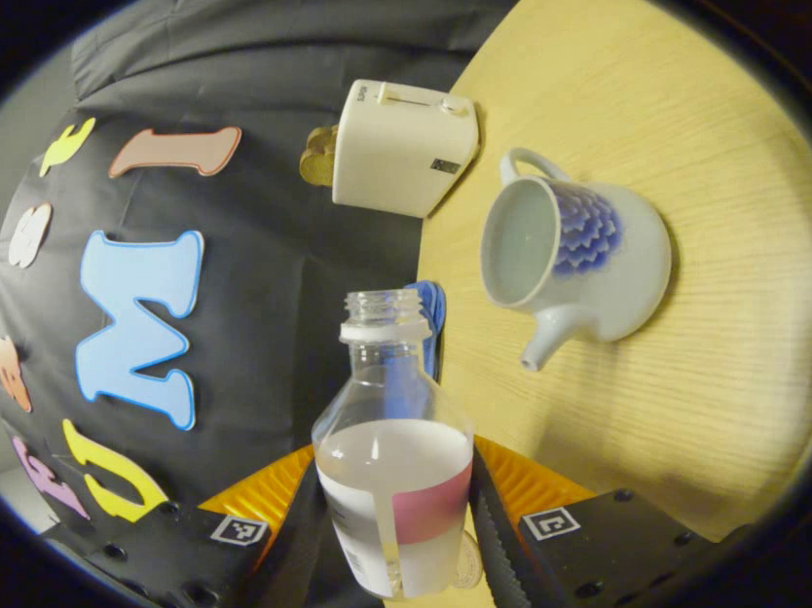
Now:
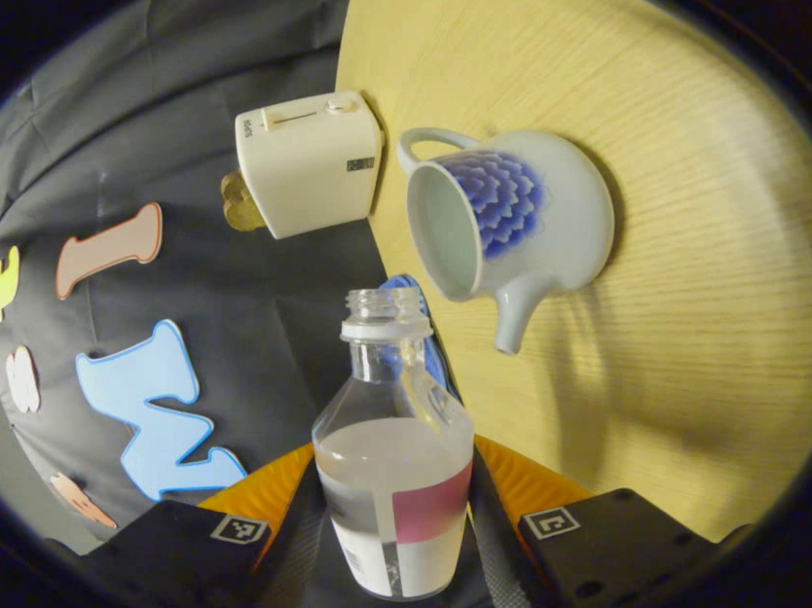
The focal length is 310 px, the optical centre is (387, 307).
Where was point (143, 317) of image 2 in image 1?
[176, 222]
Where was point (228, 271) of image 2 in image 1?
[274, 214]
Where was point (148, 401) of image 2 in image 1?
[138, 299]
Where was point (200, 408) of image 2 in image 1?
[184, 325]
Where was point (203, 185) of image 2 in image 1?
[290, 130]
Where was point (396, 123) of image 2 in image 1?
[498, 141]
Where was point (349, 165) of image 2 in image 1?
[434, 163]
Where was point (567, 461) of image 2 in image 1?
hidden
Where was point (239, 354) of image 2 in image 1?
[245, 293]
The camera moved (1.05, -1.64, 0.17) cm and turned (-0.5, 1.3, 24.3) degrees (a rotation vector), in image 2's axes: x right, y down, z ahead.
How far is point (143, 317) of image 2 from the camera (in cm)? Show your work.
Match in image 1: (176, 222)
Lens distortion: too large to triangulate
Estimated depth: about 42.9 cm
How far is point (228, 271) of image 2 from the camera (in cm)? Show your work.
Match in image 1: (274, 214)
Lens distortion: too large to triangulate
Estimated depth: about 46.6 cm
